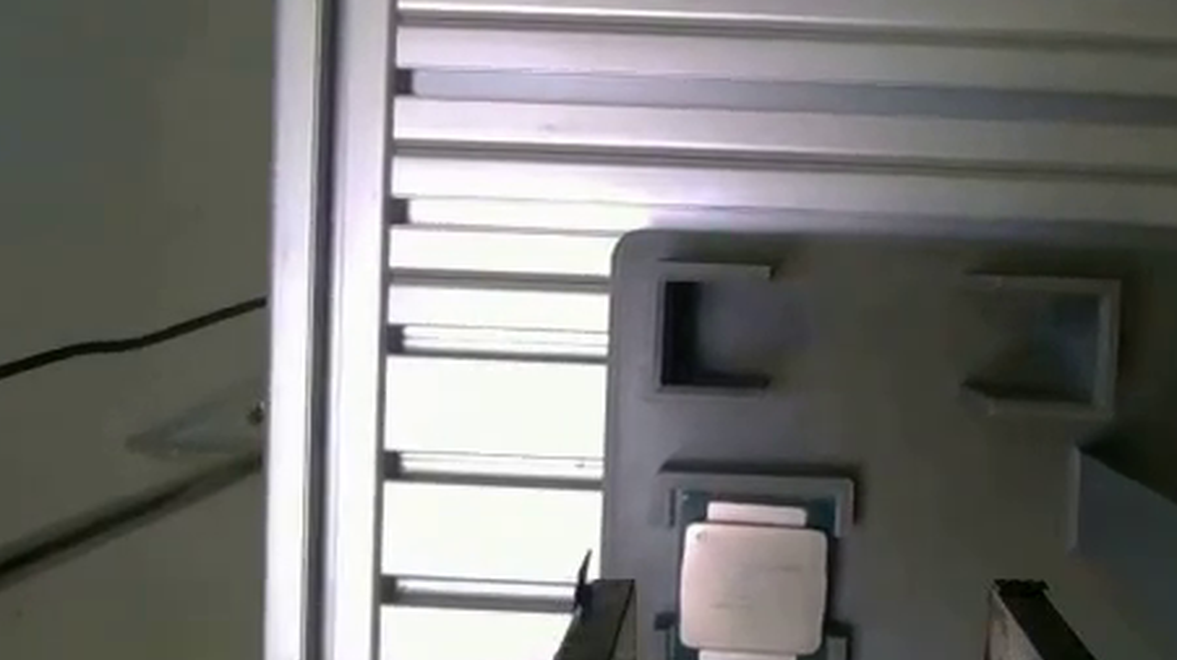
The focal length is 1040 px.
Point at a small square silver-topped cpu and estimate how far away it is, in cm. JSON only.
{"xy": [750, 580], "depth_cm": 29.9}
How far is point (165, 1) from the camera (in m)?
1.14
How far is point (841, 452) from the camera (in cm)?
31.2
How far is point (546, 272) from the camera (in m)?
0.32
